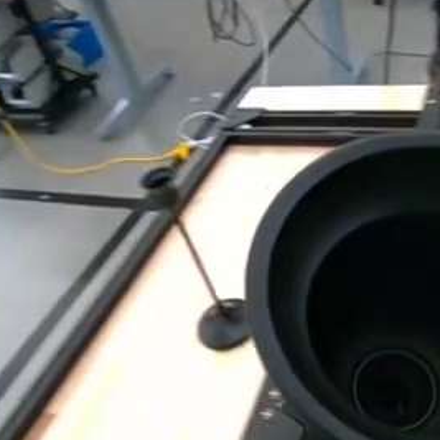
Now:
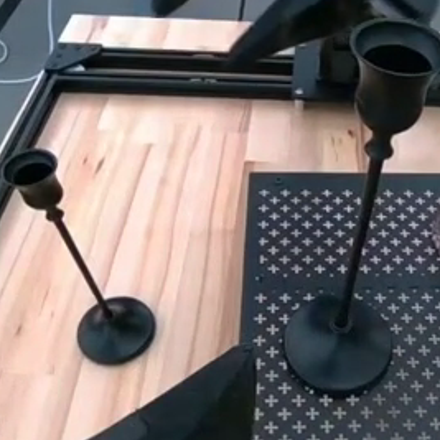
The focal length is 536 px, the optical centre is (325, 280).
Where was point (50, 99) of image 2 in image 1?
[219, 150]
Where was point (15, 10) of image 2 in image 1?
[237, 95]
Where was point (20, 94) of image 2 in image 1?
hidden
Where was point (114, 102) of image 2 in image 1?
[267, 152]
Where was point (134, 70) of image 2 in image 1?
[287, 127]
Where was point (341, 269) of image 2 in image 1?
hidden
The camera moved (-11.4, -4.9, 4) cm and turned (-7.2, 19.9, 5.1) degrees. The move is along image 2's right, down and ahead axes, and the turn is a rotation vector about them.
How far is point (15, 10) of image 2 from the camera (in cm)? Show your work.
Match in image 1: (237, 95)
Lens distortion: too large to triangulate
Estimated depth ≈ 237.3 cm
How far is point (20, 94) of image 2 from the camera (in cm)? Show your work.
Match in image 1: hidden, so can't triangulate
Estimated depth ≈ 202.9 cm
